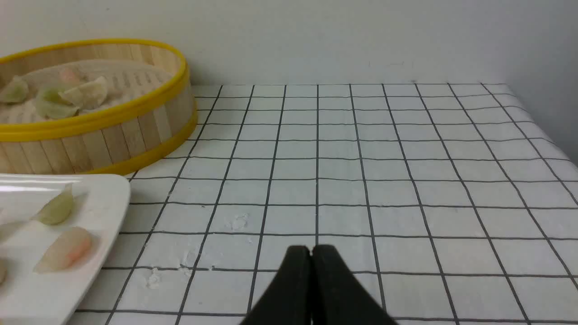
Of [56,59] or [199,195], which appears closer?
[199,195]

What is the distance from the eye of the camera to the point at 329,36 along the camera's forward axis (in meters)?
0.578

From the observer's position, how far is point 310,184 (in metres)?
0.411

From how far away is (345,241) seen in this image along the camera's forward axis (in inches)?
13.51

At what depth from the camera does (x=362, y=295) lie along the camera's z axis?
8.7cm

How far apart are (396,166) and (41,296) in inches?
13.11

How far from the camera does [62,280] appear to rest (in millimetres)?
306

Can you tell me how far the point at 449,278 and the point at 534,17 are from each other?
0.425 metres

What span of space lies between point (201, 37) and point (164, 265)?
373 millimetres

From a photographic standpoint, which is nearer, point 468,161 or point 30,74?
point 468,161

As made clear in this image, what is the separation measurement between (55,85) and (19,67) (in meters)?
0.073

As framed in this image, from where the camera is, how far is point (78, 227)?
0.335m

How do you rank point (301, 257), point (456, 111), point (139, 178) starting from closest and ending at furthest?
point (301, 257), point (139, 178), point (456, 111)

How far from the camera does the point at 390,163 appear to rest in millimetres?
438

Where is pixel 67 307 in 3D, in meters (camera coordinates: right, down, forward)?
(-0.152, 0.091, 0.272)

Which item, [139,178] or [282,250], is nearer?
[282,250]

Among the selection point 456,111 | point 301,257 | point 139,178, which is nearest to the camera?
point 301,257

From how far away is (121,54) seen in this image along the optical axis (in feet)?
1.906

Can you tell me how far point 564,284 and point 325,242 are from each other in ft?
0.586

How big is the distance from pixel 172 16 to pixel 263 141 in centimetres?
24.0

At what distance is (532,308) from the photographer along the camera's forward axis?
0.285 metres

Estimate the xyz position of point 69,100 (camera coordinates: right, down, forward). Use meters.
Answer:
(-0.266, -0.081, 0.481)

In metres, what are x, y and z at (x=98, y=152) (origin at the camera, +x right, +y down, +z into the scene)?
(-0.196, -0.017, 0.404)
